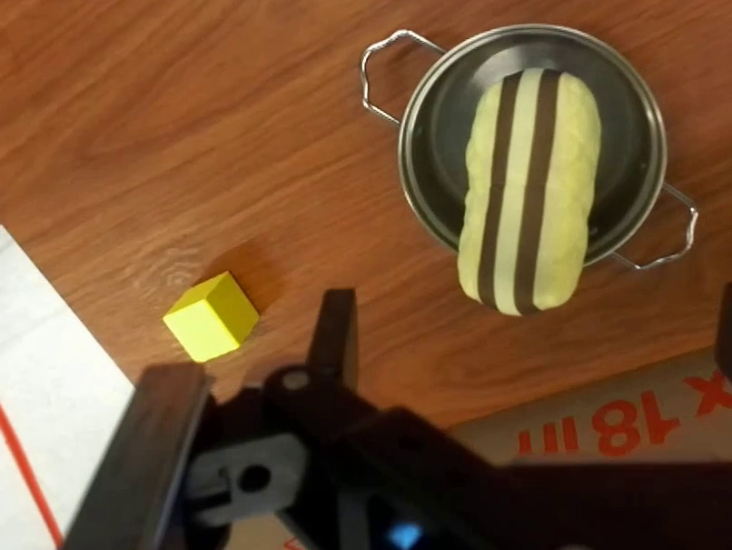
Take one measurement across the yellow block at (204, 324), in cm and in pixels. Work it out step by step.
True size: about 3.9 cm
Opposite edges: (179, 342), (246, 295)
Size in the image = sqrt((246 - 179)^2 + (342 - 295)^2) = 82 px
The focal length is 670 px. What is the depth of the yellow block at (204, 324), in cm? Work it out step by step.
Distance = focal length * true size / size in the image = 670 * 3.9 / 82 = 31.9 cm
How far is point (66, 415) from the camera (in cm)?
152.9
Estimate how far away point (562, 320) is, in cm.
31.7
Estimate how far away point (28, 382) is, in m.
1.50
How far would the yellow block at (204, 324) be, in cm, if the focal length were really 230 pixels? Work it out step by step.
Distance = focal length * true size / size in the image = 230 * 3.9 / 82 = 10.9 cm
